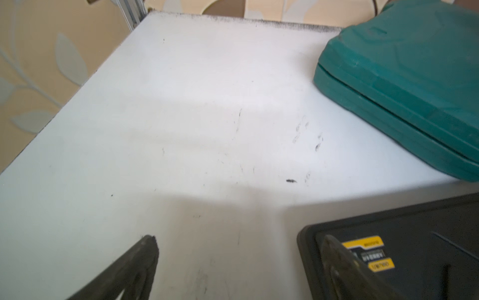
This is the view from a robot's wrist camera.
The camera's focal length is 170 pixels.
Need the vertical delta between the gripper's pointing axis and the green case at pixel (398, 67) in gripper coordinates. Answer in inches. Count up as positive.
+3
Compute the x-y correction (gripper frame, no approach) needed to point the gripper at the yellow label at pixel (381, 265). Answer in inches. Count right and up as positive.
(+4, -1)
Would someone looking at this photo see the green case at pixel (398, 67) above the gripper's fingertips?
yes
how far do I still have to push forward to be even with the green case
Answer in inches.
5
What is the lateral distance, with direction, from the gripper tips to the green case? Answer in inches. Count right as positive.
+6
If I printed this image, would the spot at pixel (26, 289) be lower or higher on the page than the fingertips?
lower
